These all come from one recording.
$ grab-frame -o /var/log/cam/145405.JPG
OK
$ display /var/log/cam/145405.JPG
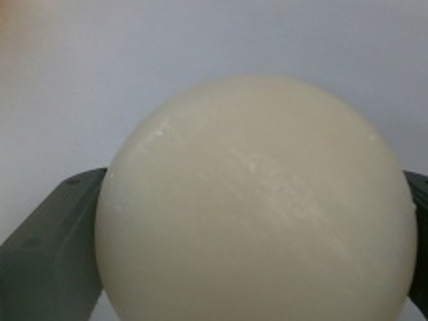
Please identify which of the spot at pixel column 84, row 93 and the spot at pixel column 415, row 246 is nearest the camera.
spot at pixel column 415, row 246

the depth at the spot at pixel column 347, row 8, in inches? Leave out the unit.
6.6

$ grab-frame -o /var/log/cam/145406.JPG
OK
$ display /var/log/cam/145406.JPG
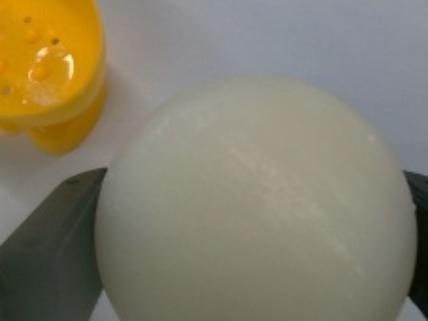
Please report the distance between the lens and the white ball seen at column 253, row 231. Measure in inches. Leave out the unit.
2.7

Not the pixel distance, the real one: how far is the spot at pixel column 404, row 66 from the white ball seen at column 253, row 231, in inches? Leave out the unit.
6.2

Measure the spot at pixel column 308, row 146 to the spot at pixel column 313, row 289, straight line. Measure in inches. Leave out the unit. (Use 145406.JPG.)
1.0

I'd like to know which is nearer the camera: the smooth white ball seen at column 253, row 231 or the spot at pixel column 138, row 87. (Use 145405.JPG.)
smooth white ball seen at column 253, row 231

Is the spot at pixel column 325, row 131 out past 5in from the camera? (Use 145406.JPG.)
no

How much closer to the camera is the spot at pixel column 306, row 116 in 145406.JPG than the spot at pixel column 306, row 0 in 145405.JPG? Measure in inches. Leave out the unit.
3.8

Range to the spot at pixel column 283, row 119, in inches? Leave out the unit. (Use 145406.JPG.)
3.0

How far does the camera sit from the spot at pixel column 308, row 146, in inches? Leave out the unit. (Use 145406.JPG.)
2.9

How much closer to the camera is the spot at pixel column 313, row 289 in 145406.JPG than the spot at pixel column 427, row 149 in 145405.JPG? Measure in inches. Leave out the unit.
3.0

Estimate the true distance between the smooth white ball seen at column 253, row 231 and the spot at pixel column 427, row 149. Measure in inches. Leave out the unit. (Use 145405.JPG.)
4.1

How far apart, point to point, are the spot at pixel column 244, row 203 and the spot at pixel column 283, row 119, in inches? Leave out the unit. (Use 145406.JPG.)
0.7

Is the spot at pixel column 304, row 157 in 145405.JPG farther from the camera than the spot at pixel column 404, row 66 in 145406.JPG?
no

